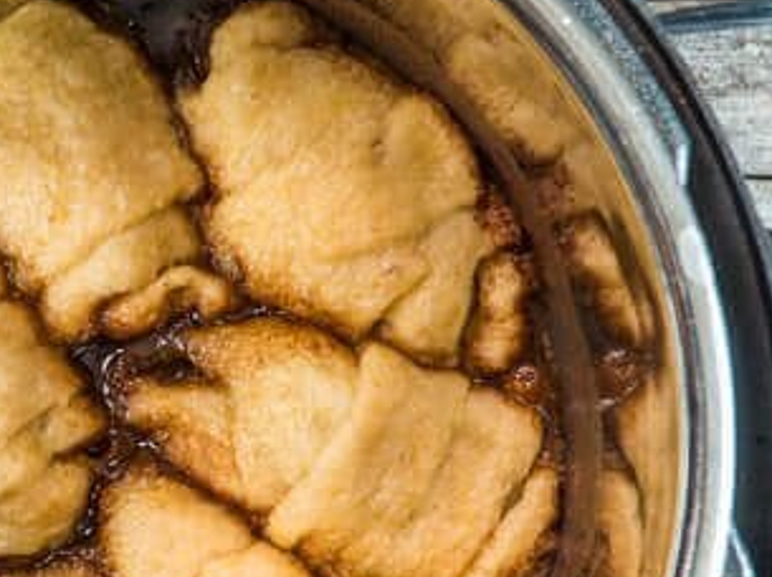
The distance between the lens and the baked crescent roll dumpling at (360, 461) is 60.8 centimeters.
The distance between the lens and the pot rim is 54.2 centimeters.
The distance between the lens and point (49, 36) is 61.2 centimeters.
The distance between the lens and point (267, 112) is 60.7 centimeters.
The distance between the lens and point (363, 304) is 61.0 centimeters.
The distance between the lens and point (368, 112) is 60.7 centimeters.
The distance of the baked crescent roll dumpling at (360, 461) from the pot rim at (689, 315) is about 8.6 centimeters.
